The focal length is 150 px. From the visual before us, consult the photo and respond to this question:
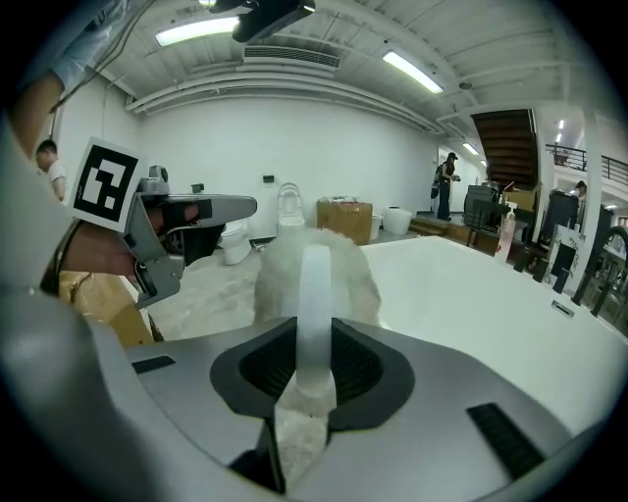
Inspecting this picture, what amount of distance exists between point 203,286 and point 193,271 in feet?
1.595

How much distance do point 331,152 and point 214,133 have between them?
199.5 cm

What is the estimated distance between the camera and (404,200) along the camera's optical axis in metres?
3.178

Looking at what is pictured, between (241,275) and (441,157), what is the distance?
5571mm

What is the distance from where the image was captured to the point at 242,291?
48.62 inches

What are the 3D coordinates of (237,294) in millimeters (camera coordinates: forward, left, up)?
(1193, 672, -422)

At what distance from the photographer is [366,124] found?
236.6cm

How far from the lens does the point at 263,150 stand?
2.076m

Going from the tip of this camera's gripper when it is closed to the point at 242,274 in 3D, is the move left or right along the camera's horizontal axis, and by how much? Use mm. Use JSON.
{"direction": "left", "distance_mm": 782}

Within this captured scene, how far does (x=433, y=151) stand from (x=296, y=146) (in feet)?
12.357

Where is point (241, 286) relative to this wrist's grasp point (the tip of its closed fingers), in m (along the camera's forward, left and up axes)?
(1.204, 0.683, -0.329)

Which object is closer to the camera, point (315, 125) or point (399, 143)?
point (315, 125)

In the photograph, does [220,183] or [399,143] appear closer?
[220,183]

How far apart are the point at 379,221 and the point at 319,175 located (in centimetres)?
130.4

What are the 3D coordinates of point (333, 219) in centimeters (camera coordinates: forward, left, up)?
(207.6, -26.6, 39.3)

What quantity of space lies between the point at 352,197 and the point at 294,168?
3.848ft

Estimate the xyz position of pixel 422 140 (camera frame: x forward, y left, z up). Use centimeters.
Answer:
(282.1, -276.5, 272.2)

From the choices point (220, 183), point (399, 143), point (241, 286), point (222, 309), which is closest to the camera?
point (222, 309)

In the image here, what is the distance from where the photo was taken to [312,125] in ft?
7.024

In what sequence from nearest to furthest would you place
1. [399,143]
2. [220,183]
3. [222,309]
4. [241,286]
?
1. [222,309]
2. [241,286]
3. [220,183]
4. [399,143]

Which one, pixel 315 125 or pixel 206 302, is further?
pixel 315 125

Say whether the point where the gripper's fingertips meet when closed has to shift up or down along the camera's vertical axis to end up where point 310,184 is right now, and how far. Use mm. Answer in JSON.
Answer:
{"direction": "up", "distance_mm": 1130}

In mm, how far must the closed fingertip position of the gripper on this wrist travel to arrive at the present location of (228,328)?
1047

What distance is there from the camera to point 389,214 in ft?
9.028

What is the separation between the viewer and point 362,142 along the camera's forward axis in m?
2.475

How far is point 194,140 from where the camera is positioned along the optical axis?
66.52 inches

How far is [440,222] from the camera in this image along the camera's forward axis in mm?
2661
